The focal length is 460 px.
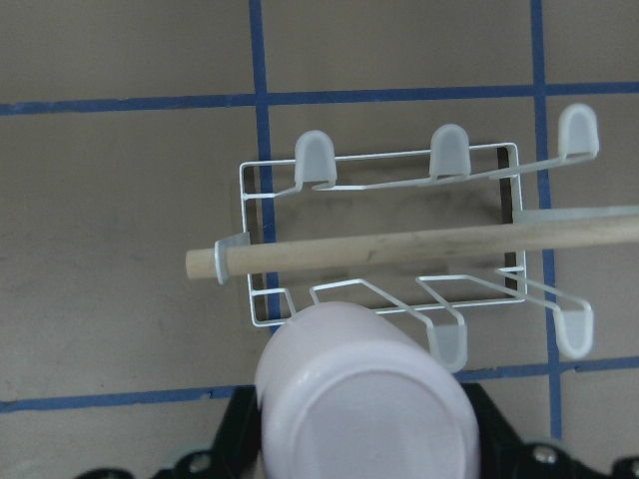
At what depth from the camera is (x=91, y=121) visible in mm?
371

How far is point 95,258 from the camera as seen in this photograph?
1.230 feet

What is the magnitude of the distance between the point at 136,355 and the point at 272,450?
0.939 feet

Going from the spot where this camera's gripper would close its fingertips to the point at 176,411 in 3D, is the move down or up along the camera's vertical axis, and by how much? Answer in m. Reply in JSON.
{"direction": "down", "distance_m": 0.084}

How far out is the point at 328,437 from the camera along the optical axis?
0.437ft

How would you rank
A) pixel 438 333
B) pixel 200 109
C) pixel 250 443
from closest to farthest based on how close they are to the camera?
pixel 250 443 → pixel 438 333 → pixel 200 109

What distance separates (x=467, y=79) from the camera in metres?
0.386

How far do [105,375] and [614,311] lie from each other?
17.04 inches

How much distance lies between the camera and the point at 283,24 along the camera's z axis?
37.6 centimetres

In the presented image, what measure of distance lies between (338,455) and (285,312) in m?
0.254

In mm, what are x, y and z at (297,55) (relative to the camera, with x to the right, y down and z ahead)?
(-20, -150, 378)

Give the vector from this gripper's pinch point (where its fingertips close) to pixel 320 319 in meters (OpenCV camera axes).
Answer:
(-0.012, -0.027, 0.015)

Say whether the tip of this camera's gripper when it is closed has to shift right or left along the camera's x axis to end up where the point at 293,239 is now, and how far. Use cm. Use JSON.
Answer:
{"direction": "left", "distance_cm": 3.5}

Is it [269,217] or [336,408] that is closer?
[336,408]

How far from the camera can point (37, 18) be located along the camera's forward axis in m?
0.365

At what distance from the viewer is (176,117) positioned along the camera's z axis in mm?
374

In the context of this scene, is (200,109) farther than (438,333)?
Yes

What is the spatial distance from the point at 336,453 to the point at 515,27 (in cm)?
38.2

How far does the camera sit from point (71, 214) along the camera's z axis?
373mm

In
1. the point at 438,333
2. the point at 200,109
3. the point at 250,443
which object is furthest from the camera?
the point at 200,109

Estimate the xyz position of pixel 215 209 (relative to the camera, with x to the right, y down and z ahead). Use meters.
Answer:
(-0.087, -0.025, 0.379)

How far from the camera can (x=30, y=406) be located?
376 mm

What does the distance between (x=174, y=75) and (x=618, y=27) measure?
37.4cm

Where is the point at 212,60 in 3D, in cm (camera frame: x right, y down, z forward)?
(-8.8, -14.5, 37.4)

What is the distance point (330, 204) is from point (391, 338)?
249 millimetres

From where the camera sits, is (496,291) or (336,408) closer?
(336,408)

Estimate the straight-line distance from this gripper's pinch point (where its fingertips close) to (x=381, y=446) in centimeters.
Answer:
2.7
